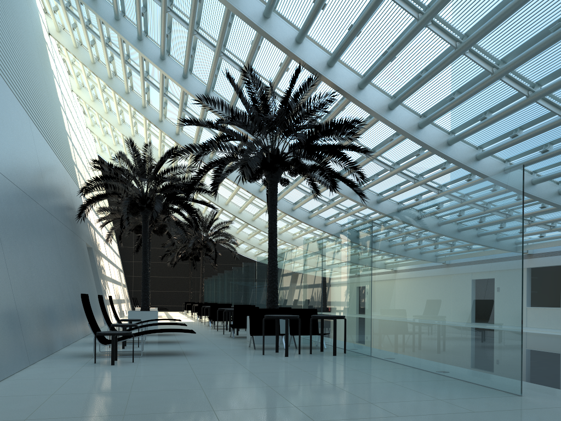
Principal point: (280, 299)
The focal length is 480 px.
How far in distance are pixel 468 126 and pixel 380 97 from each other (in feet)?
7.92

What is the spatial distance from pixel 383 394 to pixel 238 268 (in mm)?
17949

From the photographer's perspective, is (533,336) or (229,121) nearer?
(229,121)

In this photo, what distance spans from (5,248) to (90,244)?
12.6 meters

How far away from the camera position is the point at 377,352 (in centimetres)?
899

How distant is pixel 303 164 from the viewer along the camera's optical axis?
40.2 feet

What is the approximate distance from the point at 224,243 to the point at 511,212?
26.2 meters

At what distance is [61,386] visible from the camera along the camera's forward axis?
5789 mm

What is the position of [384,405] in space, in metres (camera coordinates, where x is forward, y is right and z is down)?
(4.91, 1.07, 1.09)

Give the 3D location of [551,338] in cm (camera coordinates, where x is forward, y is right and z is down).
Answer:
(1507, 856, 123)

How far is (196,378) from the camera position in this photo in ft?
21.2

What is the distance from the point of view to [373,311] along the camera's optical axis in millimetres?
9144

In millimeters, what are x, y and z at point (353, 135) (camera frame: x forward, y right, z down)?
(12676, 1941, -4343)

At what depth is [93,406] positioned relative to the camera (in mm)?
4720

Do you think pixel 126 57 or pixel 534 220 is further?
pixel 126 57

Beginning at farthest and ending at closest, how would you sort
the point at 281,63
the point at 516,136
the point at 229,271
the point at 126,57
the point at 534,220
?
the point at 229,271
the point at 126,57
the point at 534,220
the point at 281,63
the point at 516,136

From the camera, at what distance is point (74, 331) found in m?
11.8

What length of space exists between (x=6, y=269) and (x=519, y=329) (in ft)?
23.8

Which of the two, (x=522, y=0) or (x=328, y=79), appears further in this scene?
(x=328, y=79)

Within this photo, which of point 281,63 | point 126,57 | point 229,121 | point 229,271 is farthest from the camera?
point 229,271

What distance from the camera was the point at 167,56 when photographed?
16.9 metres

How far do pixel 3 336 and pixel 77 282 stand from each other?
793 centimetres

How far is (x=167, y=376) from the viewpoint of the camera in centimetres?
661
